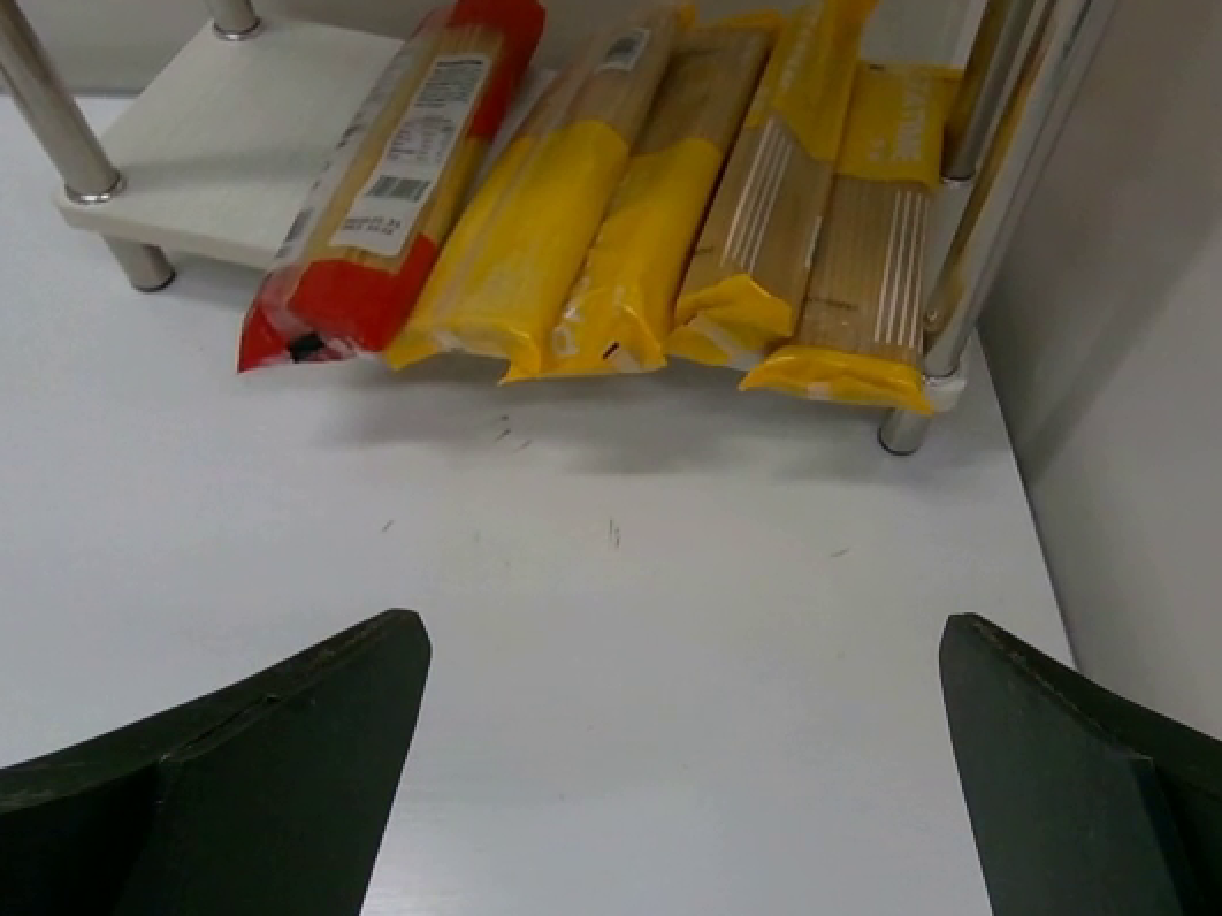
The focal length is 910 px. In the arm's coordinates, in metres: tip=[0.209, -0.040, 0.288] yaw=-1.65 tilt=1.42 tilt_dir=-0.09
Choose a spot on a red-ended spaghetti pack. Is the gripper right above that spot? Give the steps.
Red-ended spaghetti pack: at (350, 272)
Spot straight below the gripper: (661, 896)
Offset right in the image ≈ -0.154 m
Offset up in the image ≈ 0.253 m
Image right, in the arm's axes = (cos(yaw), sin(yaw)) = (cos(-1.65), sin(-1.65)) = (-0.079, -0.997)
Image up, in the arm's axes = (-sin(yaw), cos(yaw)) = (0.997, -0.079)
Move = offset right × image right + offset up × image up = -0.154 × (-0.079, -0.997) + 0.253 × (0.997, -0.079) = (0.264, 0.134) m
Target = tip + move = (0.209, -0.040) + (0.264, 0.134) = (0.473, 0.094) m
Distance to move = √(0.264² + 0.134²) = 0.296 m
Lined up (within 0.02 m)? 0.296 ≥ 0.02, so no
